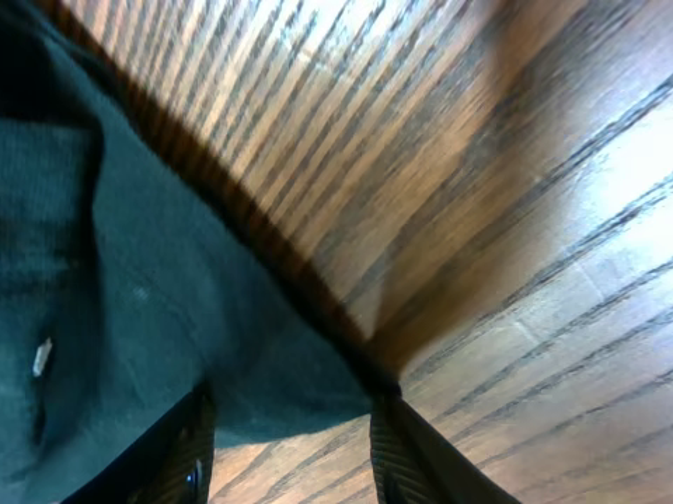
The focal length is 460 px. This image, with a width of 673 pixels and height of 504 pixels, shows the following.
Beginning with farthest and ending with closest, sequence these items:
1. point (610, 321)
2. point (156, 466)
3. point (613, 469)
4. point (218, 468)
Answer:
point (218, 468)
point (613, 469)
point (610, 321)
point (156, 466)

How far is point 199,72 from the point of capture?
0.070 m

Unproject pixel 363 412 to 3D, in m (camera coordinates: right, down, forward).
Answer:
(0.006, 0.037, 0.107)

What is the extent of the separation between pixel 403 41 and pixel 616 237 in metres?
0.043

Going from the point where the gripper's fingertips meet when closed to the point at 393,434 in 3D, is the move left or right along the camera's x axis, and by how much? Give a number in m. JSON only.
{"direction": "right", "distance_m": 0.019}

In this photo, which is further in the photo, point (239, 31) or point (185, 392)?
point (185, 392)

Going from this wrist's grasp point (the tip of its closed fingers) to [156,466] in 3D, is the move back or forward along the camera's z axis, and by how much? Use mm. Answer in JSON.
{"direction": "back", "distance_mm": 34}

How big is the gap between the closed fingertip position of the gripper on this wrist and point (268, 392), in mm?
13

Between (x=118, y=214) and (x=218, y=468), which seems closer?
(x=118, y=214)

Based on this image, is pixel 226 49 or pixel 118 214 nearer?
pixel 226 49

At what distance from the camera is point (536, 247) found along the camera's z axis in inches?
3.00

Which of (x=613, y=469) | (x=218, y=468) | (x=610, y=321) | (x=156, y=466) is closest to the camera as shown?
(x=156, y=466)

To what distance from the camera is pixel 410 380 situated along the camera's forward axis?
10.1 cm

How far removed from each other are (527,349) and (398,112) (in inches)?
2.03

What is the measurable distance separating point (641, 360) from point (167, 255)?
9.0cm

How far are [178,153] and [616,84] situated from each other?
0.217 ft

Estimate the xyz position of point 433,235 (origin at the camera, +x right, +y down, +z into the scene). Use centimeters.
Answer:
(1.6, -0.3, 7.9)

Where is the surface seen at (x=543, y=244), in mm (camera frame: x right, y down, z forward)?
(33, -1, 76)

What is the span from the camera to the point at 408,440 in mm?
72

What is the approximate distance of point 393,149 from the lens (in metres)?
0.071

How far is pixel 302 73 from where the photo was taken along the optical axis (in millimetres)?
67

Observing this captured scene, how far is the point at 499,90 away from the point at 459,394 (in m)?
0.064

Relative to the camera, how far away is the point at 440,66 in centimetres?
6.3

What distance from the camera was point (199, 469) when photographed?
8.4 cm

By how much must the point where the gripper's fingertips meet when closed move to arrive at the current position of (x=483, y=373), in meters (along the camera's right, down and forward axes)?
(0.039, -0.010, 0.001)

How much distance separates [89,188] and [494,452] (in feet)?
0.349

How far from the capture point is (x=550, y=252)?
76 millimetres
